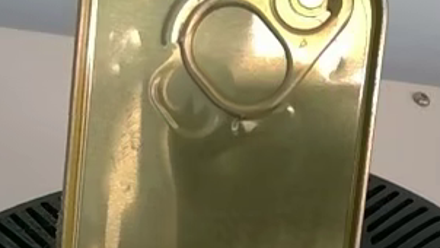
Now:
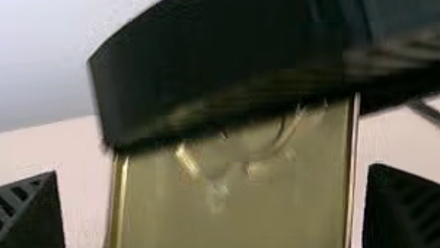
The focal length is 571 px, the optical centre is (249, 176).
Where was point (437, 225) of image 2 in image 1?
on the gripper
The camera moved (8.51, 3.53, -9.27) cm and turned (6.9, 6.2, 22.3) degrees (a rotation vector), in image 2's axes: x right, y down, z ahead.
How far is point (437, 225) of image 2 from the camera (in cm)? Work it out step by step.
Same point in image 1: it moves with the camera, so can't triangulate
Depth by eye ≈ 10.4 cm
